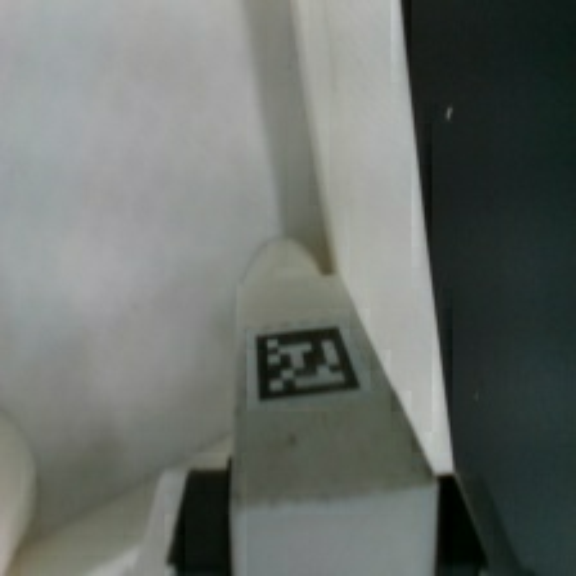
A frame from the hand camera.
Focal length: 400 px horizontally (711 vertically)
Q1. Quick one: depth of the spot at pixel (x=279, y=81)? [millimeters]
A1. ~137 millimeters.

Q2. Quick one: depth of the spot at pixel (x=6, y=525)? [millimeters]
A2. ~133 millimeters.

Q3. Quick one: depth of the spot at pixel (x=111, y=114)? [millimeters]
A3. ~135 millimeters.

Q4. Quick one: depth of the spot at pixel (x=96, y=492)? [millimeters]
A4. ~154 millimeters.

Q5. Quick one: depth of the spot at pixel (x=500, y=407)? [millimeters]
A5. ~163 millimeters.

